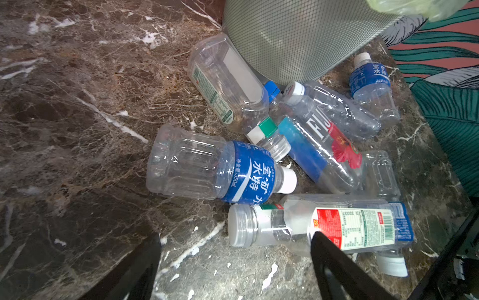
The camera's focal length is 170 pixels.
Comparing the blue-labelled bottle seen at (198, 166) and the white-labelled bottle seen at (223, 78), the more distant object is the white-labelled bottle.
The actual distance between the white-labelled bottle seen at (223, 78) and the blue-labelled bottle seen at (198, 166) is close to 4.1 inches.
Measured across, the white-labelled bottle seen at (223, 78) comes to 2.6 inches.
The physical length of the white-labelled bottle seen at (223, 78) comes to roughly 6.3 inches.
